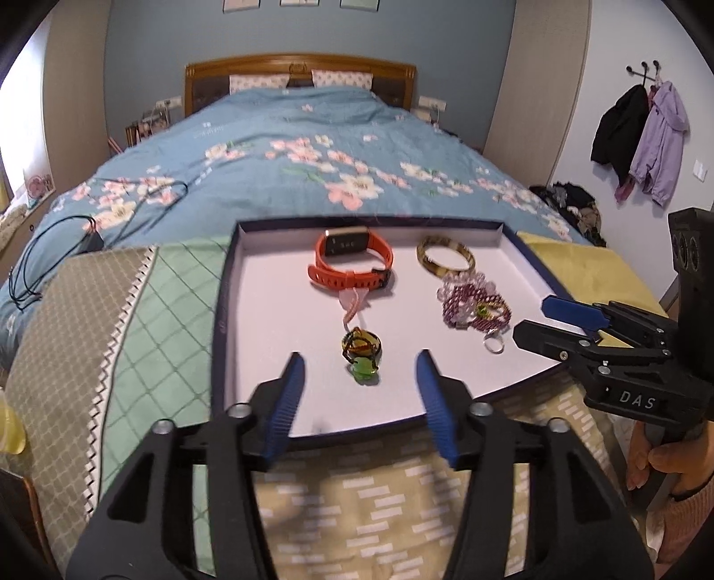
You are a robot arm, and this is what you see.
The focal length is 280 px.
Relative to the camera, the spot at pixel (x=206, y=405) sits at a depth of 0.13 metres.
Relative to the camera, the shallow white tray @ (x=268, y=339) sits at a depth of 0.17 metres.
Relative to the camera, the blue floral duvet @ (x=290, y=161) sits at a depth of 0.53 metres.
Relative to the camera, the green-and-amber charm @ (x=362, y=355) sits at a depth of 0.17 metres.
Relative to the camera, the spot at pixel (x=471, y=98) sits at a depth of 1.89 metres.
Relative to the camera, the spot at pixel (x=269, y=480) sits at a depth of 0.11 metres.
